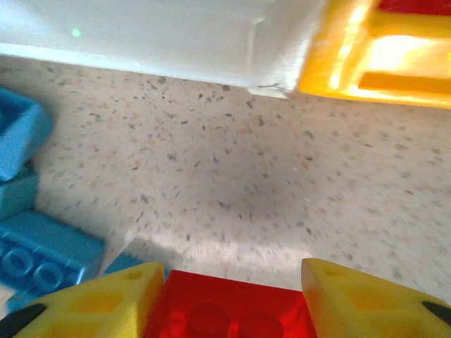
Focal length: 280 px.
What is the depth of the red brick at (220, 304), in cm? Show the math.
Physical size ≈ 4.5 cm
Opposite edges: (157, 304), (306, 304)
Size in pixels = 306 - 157 = 149 px
Distance = focal length × physical size / size in pixels = 280 × 4.5 / 149 = 8.5 cm
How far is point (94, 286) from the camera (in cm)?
7.2
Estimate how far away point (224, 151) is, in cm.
12.8
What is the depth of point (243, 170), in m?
0.13
